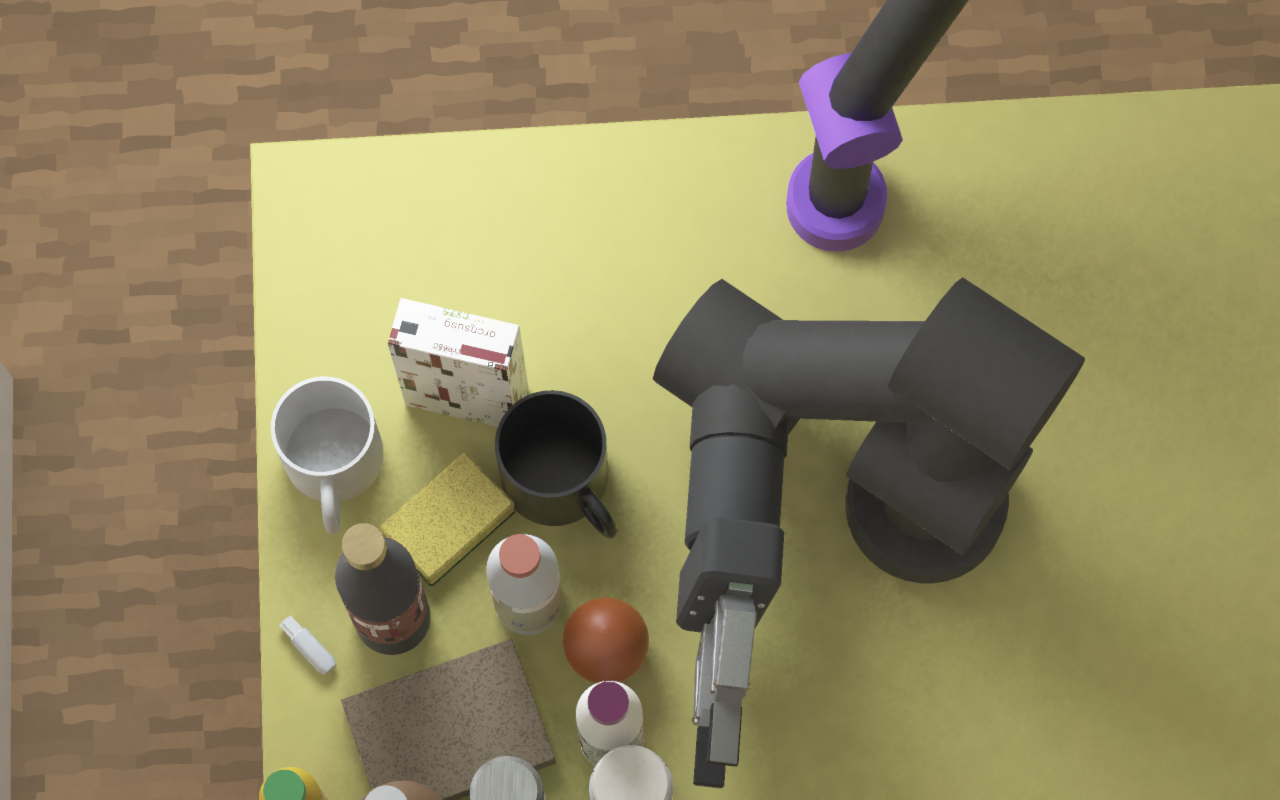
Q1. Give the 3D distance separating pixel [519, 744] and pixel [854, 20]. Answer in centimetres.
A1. 114 centimeters.

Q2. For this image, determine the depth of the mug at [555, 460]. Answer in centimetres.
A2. 225 centimeters.

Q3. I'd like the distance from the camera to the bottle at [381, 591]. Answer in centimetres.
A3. 205 centimeters.

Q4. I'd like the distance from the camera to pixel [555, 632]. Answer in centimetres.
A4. 221 centimeters.

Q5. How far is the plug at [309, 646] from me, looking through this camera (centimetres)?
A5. 220 centimeters.

